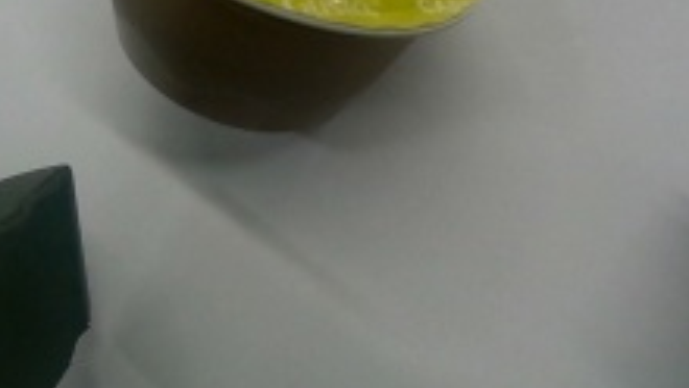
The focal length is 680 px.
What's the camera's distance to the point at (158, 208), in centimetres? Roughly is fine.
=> The point at (158, 208) sits about 11 cm away.
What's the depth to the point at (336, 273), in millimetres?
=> About 103 mm from the camera.
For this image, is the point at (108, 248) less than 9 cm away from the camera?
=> no
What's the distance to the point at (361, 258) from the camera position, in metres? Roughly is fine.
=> Estimated at 0.10 m.
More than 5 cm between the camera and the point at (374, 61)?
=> yes
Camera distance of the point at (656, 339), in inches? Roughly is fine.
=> 4 in, roughly.
